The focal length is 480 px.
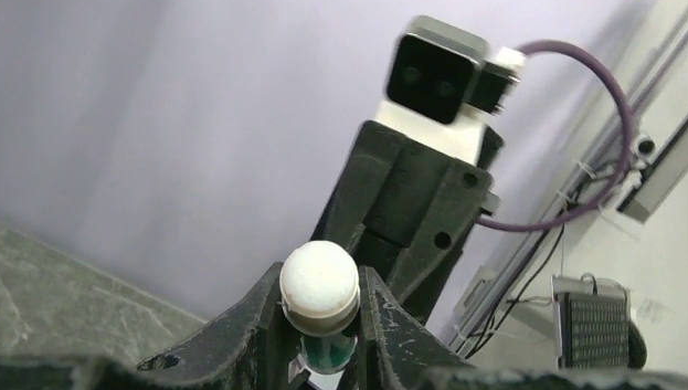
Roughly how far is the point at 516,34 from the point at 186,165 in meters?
0.592

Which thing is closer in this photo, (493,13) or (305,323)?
(305,323)

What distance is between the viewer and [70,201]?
33.06 inches

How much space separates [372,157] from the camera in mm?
228

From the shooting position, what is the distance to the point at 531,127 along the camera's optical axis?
2.752ft

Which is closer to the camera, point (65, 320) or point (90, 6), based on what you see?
point (65, 320)

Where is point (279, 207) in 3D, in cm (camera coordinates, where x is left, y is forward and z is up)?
(11.2, 83.6, -2.2)

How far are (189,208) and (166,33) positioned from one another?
11.34 inches

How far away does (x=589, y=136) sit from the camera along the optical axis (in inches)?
33.20

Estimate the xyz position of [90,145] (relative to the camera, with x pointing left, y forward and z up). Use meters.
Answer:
(0.432, 0.813, 0.084)

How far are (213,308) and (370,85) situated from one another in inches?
19.23

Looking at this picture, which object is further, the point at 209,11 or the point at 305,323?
the point at 209,11

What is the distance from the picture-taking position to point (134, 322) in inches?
29.20

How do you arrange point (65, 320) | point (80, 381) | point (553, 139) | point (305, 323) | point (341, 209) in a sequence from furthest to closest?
1. point (553, 139)
2. point (65, 320)
3. point (341, 209)
4. point (305, 323)
5. point (80, 381)

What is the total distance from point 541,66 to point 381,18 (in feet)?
0.939

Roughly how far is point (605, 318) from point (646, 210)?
198 mm

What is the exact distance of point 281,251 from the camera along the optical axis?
858 mm

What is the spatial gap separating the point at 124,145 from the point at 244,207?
22.6 centimetres

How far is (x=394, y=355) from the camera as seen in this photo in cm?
7.8

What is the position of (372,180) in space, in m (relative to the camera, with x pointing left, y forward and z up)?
(-0.013, 0.224, 0.007)

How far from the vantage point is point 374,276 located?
12.7cm

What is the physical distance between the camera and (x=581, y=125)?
0.841 metres

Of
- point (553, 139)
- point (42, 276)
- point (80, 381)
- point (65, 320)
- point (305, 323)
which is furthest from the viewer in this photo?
point (553, 139)
